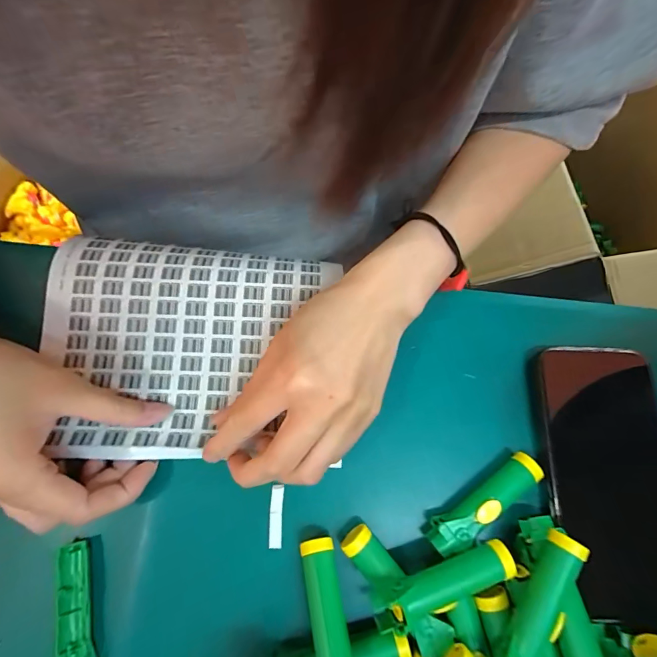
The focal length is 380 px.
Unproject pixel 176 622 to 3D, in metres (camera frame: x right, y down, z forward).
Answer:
(-0.096, 0.185, 0.241)

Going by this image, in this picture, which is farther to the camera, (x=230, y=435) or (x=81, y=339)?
(x=81, y=339)

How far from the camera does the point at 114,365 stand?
0.263 m

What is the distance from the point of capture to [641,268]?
74.8 cm

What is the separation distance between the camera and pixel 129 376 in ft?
0.859

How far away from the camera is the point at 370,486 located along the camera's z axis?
26.0 centimetres

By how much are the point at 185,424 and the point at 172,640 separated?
0.427ft

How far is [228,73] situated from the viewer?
188 millimetres

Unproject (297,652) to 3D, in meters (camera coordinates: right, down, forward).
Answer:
(-0.018, 0.183, 0.217)

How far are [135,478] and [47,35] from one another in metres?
0.227

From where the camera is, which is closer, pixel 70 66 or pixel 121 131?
pixel 70 66

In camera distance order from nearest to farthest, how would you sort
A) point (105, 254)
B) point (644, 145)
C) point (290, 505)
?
point (290, 505), point (105, 254), point (644, 145)

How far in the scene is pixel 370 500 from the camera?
0.256m

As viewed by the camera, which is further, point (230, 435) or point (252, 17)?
point (230, 435)

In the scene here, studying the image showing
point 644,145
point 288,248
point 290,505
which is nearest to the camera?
point 290,505

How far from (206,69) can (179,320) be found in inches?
6.05

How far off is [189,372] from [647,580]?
12.87 inches

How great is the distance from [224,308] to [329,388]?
11.7cm

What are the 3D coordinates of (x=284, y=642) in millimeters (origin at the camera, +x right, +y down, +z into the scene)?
(-26, 184, 224)

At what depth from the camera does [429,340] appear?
0.298 metres

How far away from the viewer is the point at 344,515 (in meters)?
0.250

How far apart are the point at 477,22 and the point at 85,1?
185 millimetres

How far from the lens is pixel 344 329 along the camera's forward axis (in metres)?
0.213
